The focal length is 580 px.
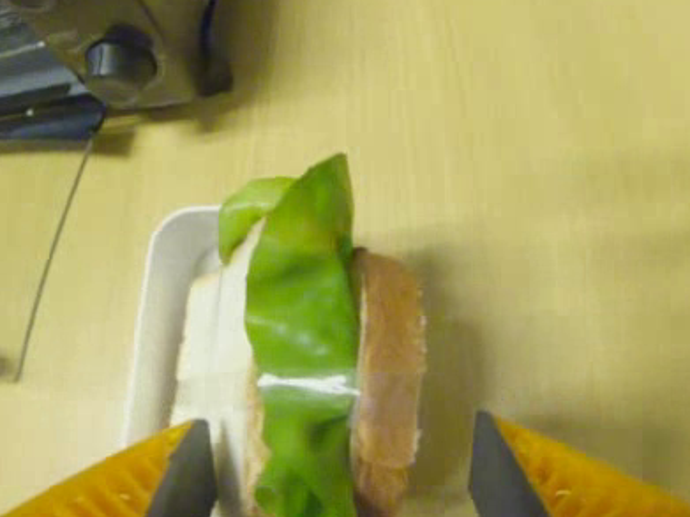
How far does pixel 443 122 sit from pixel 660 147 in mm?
118

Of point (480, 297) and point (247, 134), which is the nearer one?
point (480, 297)

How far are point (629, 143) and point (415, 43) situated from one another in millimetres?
140

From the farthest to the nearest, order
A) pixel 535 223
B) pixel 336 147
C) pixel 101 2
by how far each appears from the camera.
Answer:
pixel 336 147, pixel 535 223, pixel 101 2

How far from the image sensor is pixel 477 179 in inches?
10.91

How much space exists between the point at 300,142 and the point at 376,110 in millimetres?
46

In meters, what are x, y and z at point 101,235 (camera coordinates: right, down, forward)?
(-0.137, -0.013, 0.305)

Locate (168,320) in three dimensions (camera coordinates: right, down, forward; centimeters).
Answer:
(-8.4, 3.5, 26.8)

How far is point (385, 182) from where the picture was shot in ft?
0.936

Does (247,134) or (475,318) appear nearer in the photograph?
(475,318)

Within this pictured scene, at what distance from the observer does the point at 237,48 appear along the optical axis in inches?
13.27

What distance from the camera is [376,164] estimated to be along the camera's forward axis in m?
0.290

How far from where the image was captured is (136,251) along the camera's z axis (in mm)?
297

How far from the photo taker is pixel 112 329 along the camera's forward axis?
284 millimetres

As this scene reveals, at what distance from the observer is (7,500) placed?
0.257 meters

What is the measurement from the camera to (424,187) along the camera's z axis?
28.1 cm

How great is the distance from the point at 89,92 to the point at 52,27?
0.226ft

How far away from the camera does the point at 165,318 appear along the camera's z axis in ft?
0.875

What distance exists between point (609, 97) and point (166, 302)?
26.0 cm

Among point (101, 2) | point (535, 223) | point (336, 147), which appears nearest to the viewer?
point (101, 2)

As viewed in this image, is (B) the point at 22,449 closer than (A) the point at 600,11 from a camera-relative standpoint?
Yes

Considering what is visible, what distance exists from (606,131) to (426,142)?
9.6 cm

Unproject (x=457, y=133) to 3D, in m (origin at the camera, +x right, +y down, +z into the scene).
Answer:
(0.059, -0.074, 0.288)
